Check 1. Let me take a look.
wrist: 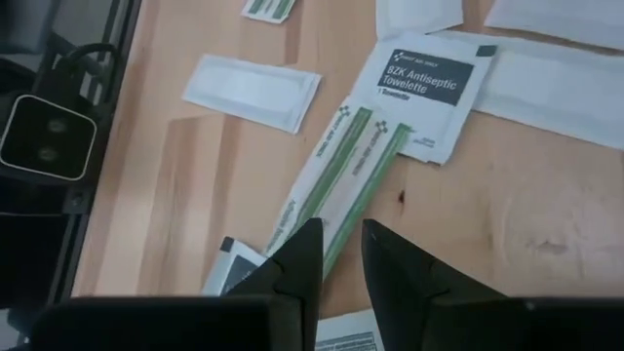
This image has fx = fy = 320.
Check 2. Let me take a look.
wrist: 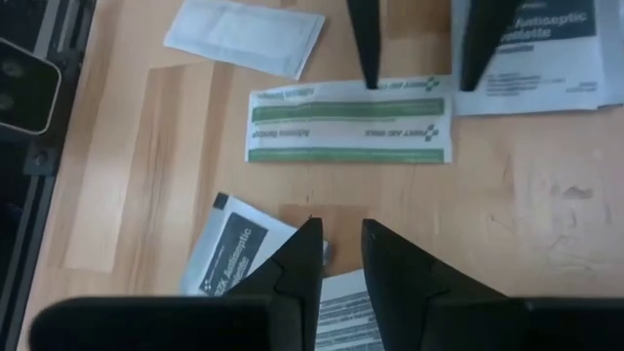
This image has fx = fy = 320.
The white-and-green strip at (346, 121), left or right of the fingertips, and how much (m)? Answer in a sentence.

The TCP must translate sideways to align with the white-and-green strip at (346, 121), by 0.003 m to the right.

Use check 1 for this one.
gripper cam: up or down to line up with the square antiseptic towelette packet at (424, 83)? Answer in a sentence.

In the gripper's camera frame, the direction toward the square antiseptic towelette packet at (424, 83) is up.

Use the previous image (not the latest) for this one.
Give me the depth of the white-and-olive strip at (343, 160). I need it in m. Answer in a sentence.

The image puts the white-and-olive strip at (343, 160) at a depth of 0.143 m.

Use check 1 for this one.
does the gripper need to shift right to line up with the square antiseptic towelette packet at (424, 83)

Yep.

